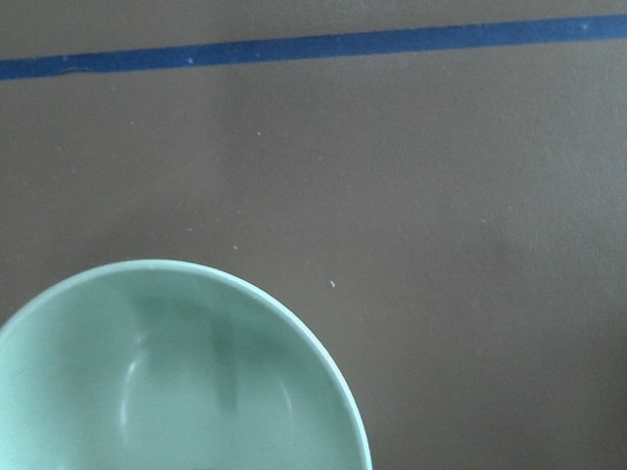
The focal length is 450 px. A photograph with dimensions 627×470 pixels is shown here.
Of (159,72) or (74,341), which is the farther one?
(159,72)

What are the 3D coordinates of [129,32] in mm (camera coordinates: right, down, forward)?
(-84, -92, 206)

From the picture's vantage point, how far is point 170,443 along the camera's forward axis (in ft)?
0.605

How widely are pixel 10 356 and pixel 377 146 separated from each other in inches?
6.35

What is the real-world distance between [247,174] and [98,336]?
0.088 metres

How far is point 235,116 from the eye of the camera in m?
0.199

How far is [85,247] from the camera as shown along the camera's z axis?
0.202 meters

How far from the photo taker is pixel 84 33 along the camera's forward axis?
20.8cm

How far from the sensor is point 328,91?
19.6cm

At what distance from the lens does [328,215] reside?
193 mm

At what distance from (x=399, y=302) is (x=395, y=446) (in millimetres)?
58

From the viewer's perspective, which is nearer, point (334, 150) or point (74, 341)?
point (74, 341)

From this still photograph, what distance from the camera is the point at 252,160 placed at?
19.7 centimetres

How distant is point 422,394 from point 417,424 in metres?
0.012

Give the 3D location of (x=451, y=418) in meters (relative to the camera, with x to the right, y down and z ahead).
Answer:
(0.055, 0.075, 0.183)

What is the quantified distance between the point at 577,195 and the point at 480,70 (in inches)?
2.57

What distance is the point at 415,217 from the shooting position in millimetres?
189

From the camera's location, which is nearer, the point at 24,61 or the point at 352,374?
the point at 352,374

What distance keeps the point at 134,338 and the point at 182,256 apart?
0.039 metres

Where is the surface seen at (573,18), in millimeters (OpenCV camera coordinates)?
(108, -90, 188)

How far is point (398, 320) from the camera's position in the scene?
18.7cm
